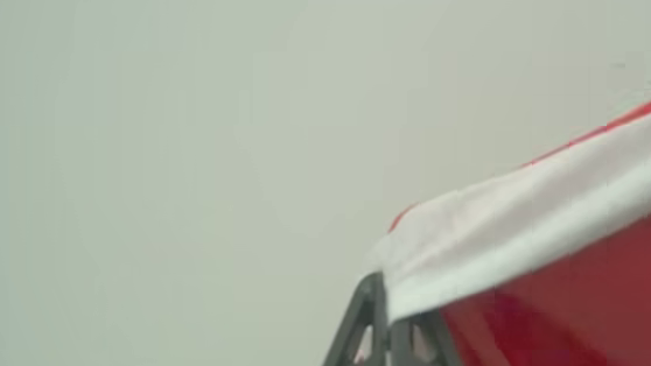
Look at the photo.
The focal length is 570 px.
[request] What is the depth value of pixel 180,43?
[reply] about 471mm
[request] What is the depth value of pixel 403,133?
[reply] about 495mm
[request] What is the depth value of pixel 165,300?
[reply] about 434mm
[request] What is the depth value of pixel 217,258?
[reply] about 444mm
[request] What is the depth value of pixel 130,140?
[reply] about 456mm
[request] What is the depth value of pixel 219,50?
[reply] about 474mm
